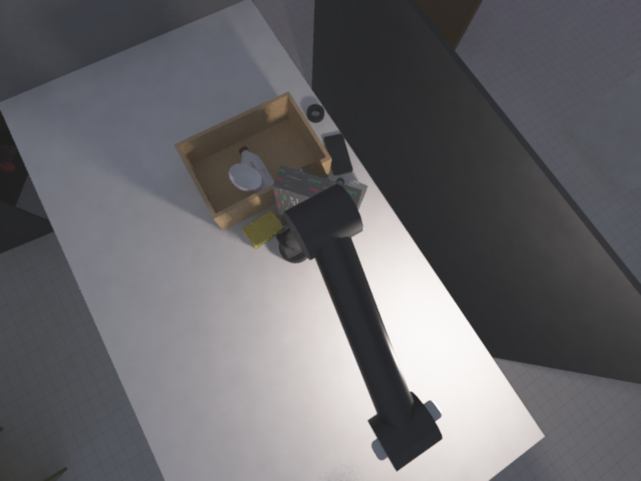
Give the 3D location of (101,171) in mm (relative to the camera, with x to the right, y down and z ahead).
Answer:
(-698, -221, 1067)

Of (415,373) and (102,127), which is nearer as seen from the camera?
(415,373)

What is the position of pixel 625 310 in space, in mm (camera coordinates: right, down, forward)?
(784, 180, 861)

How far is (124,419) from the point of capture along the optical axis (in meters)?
1.621

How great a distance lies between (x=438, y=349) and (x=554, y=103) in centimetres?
206.1

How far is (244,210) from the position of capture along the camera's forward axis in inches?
38.77

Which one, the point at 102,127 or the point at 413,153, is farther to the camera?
the point at 413,153

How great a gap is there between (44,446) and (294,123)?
1.880 metres

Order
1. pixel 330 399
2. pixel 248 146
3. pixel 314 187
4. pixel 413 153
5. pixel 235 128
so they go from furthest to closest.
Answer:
pixel 413 153
pixel 248 146
pixel 235 128
pixel 330 399
pixel 314 187

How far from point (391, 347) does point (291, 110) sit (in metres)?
0.842

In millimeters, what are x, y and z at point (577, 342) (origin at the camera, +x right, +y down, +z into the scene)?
(827, 329, 1079)

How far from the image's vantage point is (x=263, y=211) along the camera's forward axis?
1062 mm

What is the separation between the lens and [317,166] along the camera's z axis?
90.7 cm

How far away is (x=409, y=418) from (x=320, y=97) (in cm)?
183.3

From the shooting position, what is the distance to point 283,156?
3.631 feet

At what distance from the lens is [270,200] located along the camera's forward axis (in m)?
1.024

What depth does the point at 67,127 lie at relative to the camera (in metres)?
1.098

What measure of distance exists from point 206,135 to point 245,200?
0.798 ft

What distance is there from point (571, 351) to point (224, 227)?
121.2cm

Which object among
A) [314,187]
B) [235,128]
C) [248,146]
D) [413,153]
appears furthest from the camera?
[413,153]

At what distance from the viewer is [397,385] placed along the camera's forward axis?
1.549 feet

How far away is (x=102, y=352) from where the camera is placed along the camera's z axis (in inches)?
66.49

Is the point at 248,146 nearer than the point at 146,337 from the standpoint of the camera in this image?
No
